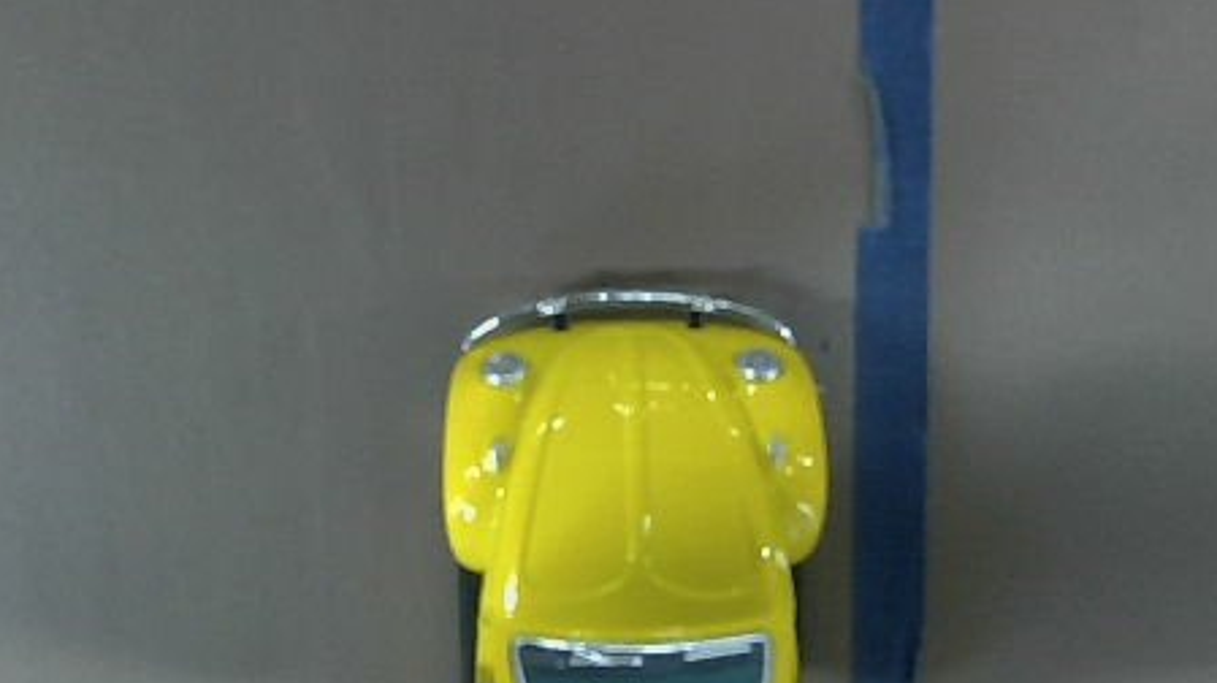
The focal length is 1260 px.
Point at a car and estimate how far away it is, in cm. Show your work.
Position in the image: (635, 435)
Edge pixels: (475, 627), (795, 627)
Apparent size = 795 - 475 = 320 px
Real size ≈ 3.6 cm
Depth = focal length × real size / apparent size = 1260 × 3.6 / 320 = 14.2 cm
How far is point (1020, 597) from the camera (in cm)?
17.8
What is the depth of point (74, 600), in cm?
17.9
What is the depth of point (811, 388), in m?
0.151
